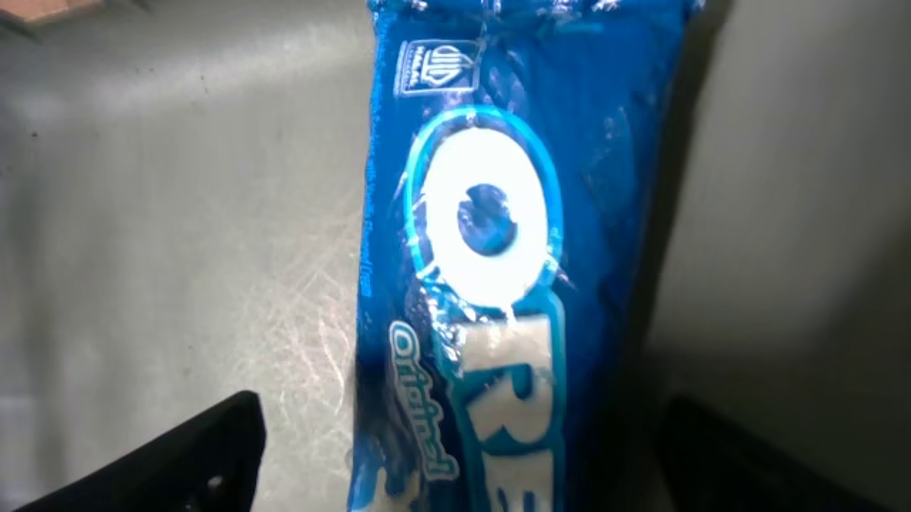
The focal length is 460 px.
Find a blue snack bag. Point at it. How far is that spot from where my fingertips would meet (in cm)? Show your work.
Where the fingertips would meet: pixel (454, 420), depth: about 9.5 cm
Blue snack bag: pixel (520, 98), depth: about 7.1 cm
Ahead = object depth - fingertip depth = 7.1 - 9.5 = -2.4 cm
Right of the fingertips: about 1.0 cm
Down from the fingertips: about -5.8 cm
Straight-line distance = sqrt(ahead^2 + right^2 + down^2) = sqrt((-2.4)^2 + 1.0^2 + (-5.8)^2) = 6.4 cm
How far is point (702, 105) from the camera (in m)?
0.090
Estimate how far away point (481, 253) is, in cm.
7.3
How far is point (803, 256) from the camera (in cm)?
8.7
